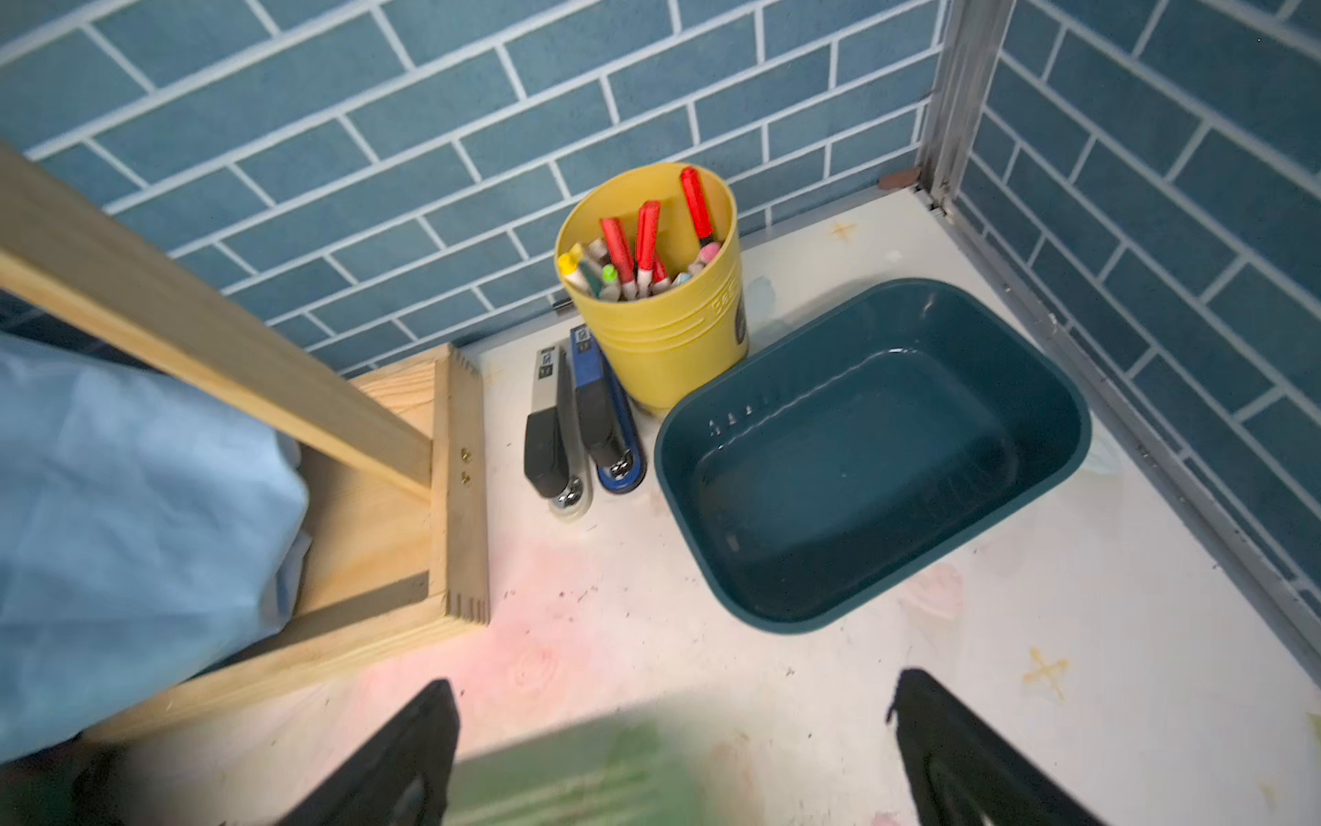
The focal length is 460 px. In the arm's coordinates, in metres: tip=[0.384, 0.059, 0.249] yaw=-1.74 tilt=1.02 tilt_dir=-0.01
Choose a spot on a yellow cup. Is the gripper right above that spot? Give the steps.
Yellow cup: pixel (671, 339)
Where the gripper would land: (761, 715)
Offset right in the picture ≈ -0.028 m
Offset up in the picture ≈ 0.190 m
Picture right, in the arm's axes = (cos(yaw), sin(yaw)) = (cos(-1.74), sin(-1.74)) = (-0.168, -0.986)
Picture up, in the arm's axes = (-sin(yaw), cos(yaw)) = (0.986, -0.168)
Move = offset right × picture right + offset up × picture up = -0.028 × (-0.168, -0.986) + 0.190 × (0.986, -0.168) = (0.192, -0.004) m
New position = tip + move = (0.384, 0.059) + (0.192, -0.004) = (0.576, 0.055) m
Length of the move = √(0.192² + (-0.004)²) = 0.192 m
Lined up (within 0.02 m)? 0.192 ≥ 0.02, so no
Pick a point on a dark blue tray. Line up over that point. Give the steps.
Dark blue tray: pixel (901, 422)
Where the gripper would land: (761, 715)
Offset right in the picture ≈ 0.123 m
Offset up in the picture ≈ 0.182 m
Picture right, in the arm's axes = (cos(yaw), sin(yaw)) = (cos(-1.74), sin(-1.74)) = (-0.168, -0.986)
Picture up, in the arm's axes = (-sin(yaw), cos(yaw)) = (0.986, -0.168)
Move = offset right × picture right + offset up × picture up = 0.123 × (-0.168, -0.986) + 0.182 × (0.986, -0.168) = (0.159, -0.152) m
New position = tip + move = (0.384, 0.059) + (0.159, -0.152) = (0.543, -0.093) m
Length of the move = √(0.159² + (-0.152)²) = 0.220 m
Lined up before moving (within 0.02 m)? 0.220 ≥ 0.02, so no
